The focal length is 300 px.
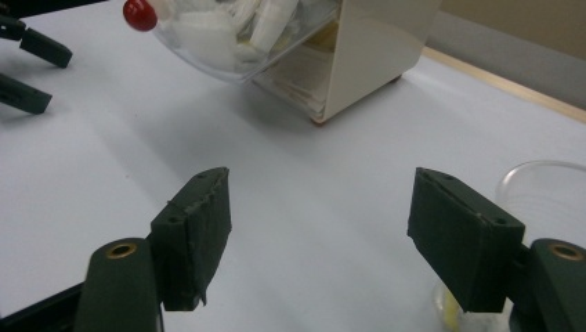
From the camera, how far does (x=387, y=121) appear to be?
0.293m

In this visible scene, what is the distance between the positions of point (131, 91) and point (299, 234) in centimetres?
22.9

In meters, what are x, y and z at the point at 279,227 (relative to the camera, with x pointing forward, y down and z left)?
(0.209, 0.043, 0.009)

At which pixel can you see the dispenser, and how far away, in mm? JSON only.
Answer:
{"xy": [373, 47], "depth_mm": 244}

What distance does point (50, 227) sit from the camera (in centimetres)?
19.8

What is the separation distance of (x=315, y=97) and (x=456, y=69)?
0.756 ft

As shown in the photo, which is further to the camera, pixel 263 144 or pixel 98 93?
pixel 98 93

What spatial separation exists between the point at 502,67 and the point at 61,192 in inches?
86.24

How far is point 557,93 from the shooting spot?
1.632 meters

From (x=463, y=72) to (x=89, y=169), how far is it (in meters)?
0.410

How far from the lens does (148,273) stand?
0.188ft

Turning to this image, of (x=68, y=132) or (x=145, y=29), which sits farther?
(x=68, y=132)

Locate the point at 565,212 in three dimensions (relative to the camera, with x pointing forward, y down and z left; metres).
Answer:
(0.139, 0.022, -0.128)

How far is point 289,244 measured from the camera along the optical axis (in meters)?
0.201

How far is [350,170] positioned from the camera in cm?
24.8

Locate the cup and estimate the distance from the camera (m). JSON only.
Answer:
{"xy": [546, 192], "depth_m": 0.136}

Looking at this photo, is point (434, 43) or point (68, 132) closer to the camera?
point (68, 132)

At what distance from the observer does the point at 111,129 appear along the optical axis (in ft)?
0.869

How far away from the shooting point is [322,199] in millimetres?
227
